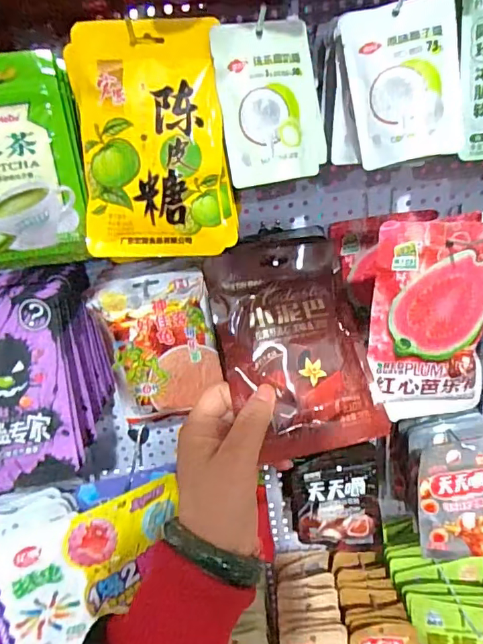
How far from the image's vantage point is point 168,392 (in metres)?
0.457

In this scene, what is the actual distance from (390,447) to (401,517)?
130mm

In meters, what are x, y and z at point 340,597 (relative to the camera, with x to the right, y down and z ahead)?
(0.125, 0.349, 0.609)

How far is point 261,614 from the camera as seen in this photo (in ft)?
1.915

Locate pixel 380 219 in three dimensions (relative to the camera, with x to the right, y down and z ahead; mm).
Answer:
(148, -110, 512)

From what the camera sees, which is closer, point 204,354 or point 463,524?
point 204,354

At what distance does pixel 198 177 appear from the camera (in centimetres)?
36.4

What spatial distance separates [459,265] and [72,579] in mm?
475

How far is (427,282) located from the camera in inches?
15.53

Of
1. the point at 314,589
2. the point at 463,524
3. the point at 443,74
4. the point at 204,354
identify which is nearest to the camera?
the point at 443,74

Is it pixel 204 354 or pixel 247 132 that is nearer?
pixel 247 132

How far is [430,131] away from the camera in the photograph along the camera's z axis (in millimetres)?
346

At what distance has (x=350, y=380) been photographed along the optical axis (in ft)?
1.180

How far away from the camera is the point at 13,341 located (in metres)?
0.405

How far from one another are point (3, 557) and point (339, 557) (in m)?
0.415

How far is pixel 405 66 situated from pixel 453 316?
0.650 ft

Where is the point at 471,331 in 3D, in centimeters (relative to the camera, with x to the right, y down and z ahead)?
(19.7, 0.8, 41.0)

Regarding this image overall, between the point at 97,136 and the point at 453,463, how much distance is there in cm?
44.8

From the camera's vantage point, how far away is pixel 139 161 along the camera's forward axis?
357 mm

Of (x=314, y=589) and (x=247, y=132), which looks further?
(x=314, y=589)

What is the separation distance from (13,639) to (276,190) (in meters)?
0.519

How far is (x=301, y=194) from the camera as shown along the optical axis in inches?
19.87

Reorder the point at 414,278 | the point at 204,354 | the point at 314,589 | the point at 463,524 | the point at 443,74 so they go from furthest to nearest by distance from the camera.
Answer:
the point at 314,589 > the point at 463,524 > the point at 204,354 > the point at 414,278 > the point at 443,74
